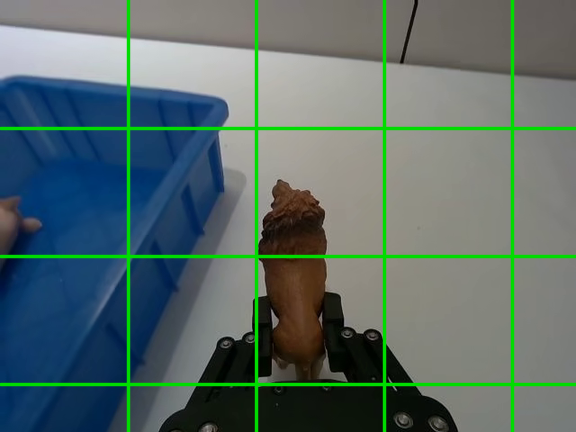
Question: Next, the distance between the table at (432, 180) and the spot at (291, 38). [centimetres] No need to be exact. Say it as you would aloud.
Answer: twenty-nine centimetres

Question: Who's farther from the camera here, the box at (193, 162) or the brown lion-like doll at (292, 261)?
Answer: the box

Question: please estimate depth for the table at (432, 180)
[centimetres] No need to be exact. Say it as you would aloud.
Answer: thirty centimetres

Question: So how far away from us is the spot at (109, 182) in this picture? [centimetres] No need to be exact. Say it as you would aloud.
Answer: twenty-nine centimetres

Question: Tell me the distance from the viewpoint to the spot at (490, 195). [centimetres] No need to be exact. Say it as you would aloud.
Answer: twenty-nine centimetres

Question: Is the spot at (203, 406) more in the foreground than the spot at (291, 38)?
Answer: yes

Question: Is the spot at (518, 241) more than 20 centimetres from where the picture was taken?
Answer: yes

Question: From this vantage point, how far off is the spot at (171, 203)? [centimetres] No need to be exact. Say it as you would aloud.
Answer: nineteen centimetres

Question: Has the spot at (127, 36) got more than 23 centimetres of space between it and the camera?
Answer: yes

